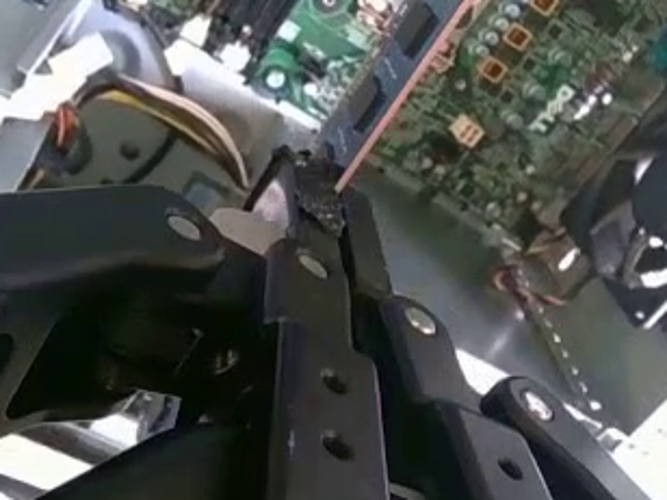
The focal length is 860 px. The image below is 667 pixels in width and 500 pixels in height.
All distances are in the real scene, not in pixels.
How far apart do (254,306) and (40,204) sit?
3.0cm

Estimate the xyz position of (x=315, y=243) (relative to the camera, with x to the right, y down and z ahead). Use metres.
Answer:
(-0.003, -0.001, 0.134)

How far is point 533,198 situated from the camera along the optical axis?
1.445 ft

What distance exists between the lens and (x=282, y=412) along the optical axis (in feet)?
0.271

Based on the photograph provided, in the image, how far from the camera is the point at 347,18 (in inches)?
15.30

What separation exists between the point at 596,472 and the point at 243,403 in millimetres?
45

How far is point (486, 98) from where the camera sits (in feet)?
1.360

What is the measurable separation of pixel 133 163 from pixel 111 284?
0.336 metres

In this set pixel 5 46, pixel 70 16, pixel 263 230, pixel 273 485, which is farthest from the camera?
pixel 70 16

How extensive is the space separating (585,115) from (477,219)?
0.242 ft

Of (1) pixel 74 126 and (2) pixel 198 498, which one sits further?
(1) pixel 74 126

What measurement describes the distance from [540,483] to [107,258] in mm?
53

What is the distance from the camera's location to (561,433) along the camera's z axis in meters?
0.110

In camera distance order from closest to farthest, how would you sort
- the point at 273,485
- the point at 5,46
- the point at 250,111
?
the point at 273,485, the point at 5,46, the point at 250,111

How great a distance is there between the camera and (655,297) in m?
0.314

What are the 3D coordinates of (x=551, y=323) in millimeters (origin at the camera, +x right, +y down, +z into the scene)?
(98, 33, 392)

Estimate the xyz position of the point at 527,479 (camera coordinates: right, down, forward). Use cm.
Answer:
(2.0, 2.4, 9.1)

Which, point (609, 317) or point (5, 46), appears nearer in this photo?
point (5, 46)

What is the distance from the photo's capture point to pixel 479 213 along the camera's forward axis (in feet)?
1.464

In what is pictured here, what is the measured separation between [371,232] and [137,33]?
281 millimetres

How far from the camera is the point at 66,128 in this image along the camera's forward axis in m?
0.361

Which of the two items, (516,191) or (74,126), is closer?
(74,126)

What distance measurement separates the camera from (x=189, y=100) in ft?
1.309
